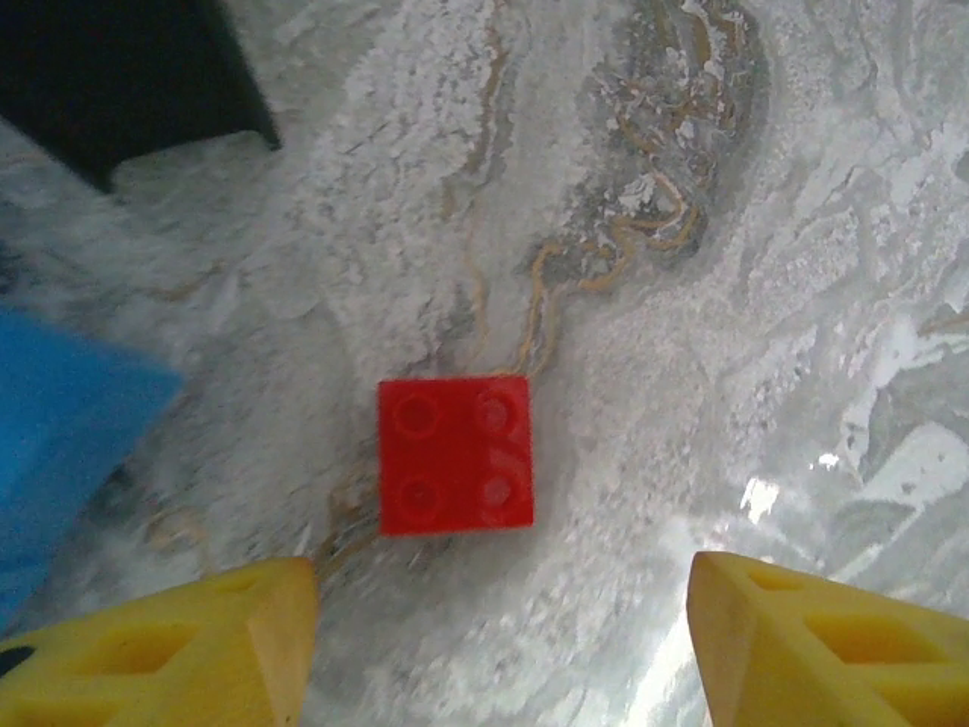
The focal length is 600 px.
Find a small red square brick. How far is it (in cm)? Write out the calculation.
Pixel: (454, 455)
Opposite edges: (379, 458), (532, 452)
Size in the image = √((532 − 379)² + (458 − 452)²) = 153 px
Real size ≈ 3.1 cm
Distance = focal length × real size / size in the image = 600 × 3.1 / 153 = 12.2 cm
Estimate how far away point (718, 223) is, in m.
0.156
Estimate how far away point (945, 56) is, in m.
0.171
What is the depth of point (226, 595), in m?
0.076
